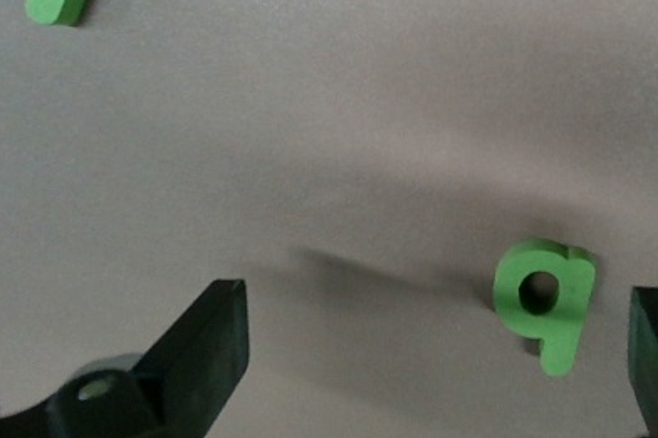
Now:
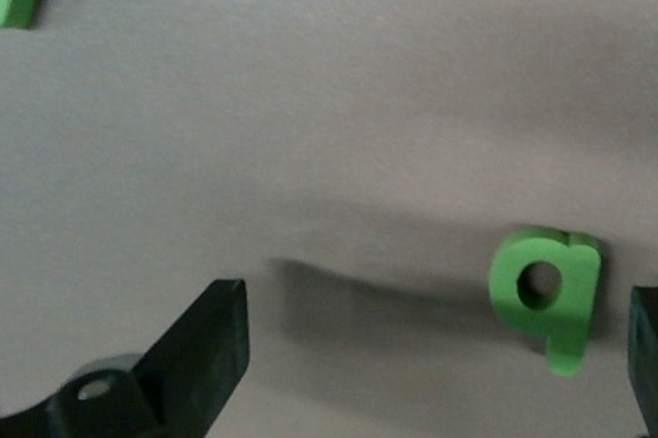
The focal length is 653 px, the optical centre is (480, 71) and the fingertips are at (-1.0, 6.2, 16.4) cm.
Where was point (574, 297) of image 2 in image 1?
[570, 304]
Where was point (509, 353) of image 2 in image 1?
[506, 352]
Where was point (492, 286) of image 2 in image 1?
[496, 292]
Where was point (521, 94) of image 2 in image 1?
[530, 115]
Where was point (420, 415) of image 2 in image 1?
[418, 405]
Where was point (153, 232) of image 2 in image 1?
[179, 223]
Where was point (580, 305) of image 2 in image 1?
[575, 310]
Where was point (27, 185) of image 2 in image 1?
[62, 173]
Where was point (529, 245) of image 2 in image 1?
[531, 257]
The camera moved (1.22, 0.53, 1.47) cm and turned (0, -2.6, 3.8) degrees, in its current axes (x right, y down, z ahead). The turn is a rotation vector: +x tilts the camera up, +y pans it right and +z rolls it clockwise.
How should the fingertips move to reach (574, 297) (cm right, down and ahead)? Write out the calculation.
Same point in image 1: (570, 304)
Lens distortion: small
Corrected for the turn = (570, 304) rotated by (0, 2.6, -3.8) degrees = (616, 298)
Disparity in x = 616 − 574 = 42 px
Pixels from centre = 616 − 480 = 136 px
Depth = (focal length × move right − pixels from centre × move ahead) ÷ disparity = (653 × 1.22 − 136 × 1.47) ÷ 42 = (796.66 − 199.92) ÷ 42 = 596.74 ÷ 42 = 14.2 cm
Right of the camera = (x − centre x) × depth ÷ focal length = (574 − 480) × 14.2 ÷ 653 = 2.0 cm
Down from the camera = (y − centre y) × depth ÷ focal length = (297 − 71) × 14.2 ÷ 653 = 4.9 cm
Offset = (right, down, depth) − fingertips = (2.0, 4.9, 14.2) − (-1.0, 6.2, 16.4) = (3.0, -1.3, -2.2) cm
Between the fingers? maybe
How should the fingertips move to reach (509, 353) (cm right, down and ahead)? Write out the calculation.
Same point in image 1: (506, 352)
Lens distortion: small
Corrected for the turn = (506, 352) rotated by (0, 2.6, -3.8) degrees = (554, 350)
Disparity in x = 554 − 509 = 45 px
Pixels from centre = 554 − 480 = 74 px
Depth = (focal length × move right − pixels from centre × move ahead) ÷ disparity = (653 × 1.22 − 74 × 1.47) ÷ 45 = (796.66 − 108.78) ÷ 45 = 687.88 ÷ 45 = 15.3 cm
Right of the camera = (x − centre x) × depth ÷ focal length = (509 − 480) × 15.3 ÷ 653 = 0.7 cm
Down from the camera = (y − centre y) × depth ÷ focal length = (353 − 71) × 15.3 ÷ 653 = 6.6 cm
Offset = (right, down, depth) − fingertips = (0.7, 6.6, 15.3) − (-1.0, 6.2, 16.4) = (1.7, 0.4, -1.1) cm
Between the fingers? yes
